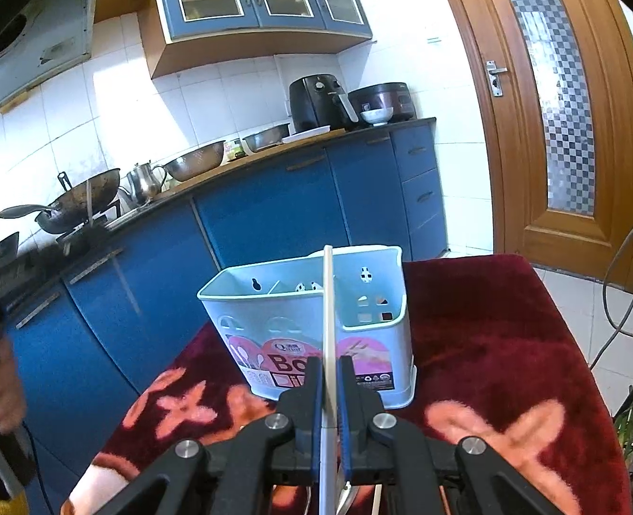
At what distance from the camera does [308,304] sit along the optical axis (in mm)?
218

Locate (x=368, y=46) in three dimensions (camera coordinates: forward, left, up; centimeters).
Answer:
(135.5, -28.1, 124.0)

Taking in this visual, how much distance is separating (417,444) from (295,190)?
867 mm

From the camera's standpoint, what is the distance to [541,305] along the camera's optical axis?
299mm

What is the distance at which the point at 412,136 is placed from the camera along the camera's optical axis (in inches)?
49.45

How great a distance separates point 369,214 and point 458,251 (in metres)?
0.810

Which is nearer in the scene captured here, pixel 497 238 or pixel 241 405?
pixel 241 405

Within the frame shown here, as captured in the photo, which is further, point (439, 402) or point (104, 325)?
point (104, 325)

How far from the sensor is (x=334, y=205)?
39.18 inches

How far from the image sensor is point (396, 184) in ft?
4.002

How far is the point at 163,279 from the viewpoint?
2.154ft

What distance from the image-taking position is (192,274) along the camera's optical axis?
2.322 ft

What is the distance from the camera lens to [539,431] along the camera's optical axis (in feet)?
0.531

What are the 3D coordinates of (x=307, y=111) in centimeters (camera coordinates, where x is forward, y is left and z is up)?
(115.9, 4.3, 64.1)

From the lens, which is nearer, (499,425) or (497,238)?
(499,425)

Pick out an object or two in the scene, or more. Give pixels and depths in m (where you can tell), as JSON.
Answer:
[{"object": "white chopstick", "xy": [328, 313]}, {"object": "red flowered cloth", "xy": [492, 342], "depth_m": 0.281}]

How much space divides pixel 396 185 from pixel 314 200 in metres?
0.473

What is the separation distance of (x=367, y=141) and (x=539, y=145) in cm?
82.3
